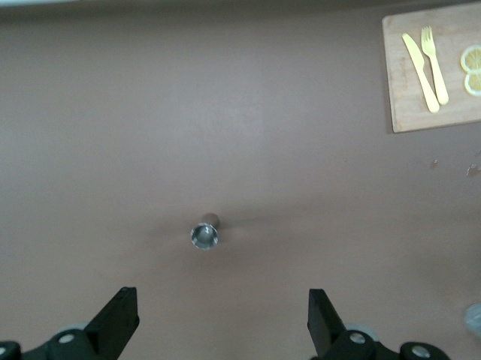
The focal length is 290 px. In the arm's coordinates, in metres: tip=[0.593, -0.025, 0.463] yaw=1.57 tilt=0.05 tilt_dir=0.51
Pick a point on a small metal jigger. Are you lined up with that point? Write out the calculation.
Small metal jigger: pixel (204, 234)
Where the gripper would land: (232, 183)
Gap right in the picture ≈ -0.053 m
Gap up in the picture ≈ -0.082 m
Picture right, in the arm's axes = (cos(yaw), sin(yaw)) = (cos(1.57), sin(1.57)) = (0.001, 1.000)
Picture up, in the arm's axes = (-sin(yaw), cos(yaw)) = (-1.000, 0.001)
Move = gap right * picture right + gap up * picture up = -0.053 * (0.001, 1.000) + (-0.082) * (-1.000, 0.001) = (0.082, -0.053) m
Goal = tip + move = (0.593, -0.025) + (0.082, -0.053) = (0.675, -0.078) m
Distance to move = sqrt(0.082^2 + (-0.053)^2) = 0.098 m
Lined up (within 0.02 m)? 0.098 >= 0.02, so no
